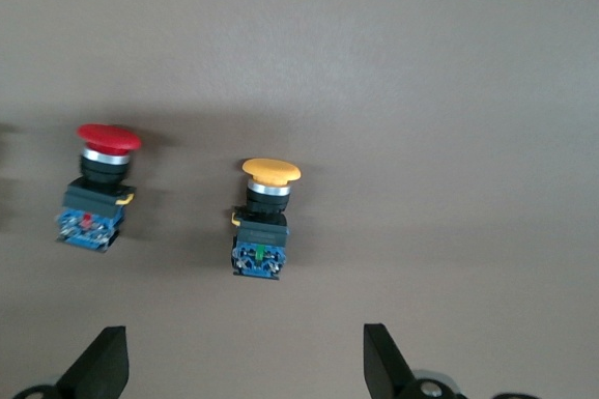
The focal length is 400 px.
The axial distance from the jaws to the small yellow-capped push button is 4 inches.
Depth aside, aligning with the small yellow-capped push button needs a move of 0 inches right and 2 inches up.
